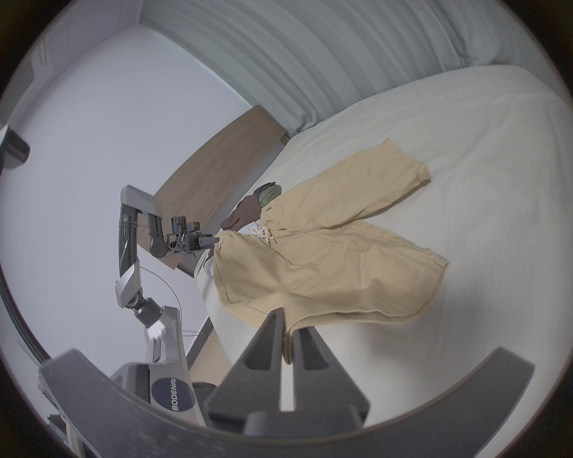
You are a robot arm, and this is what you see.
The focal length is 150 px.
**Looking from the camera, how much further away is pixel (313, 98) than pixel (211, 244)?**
55.2 cm

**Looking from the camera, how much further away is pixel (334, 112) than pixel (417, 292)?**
90.6 cm

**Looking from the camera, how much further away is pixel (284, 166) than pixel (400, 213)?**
66.0 cm

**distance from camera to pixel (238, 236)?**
38.7 cm

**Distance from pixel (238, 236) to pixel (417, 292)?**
37.2 cm

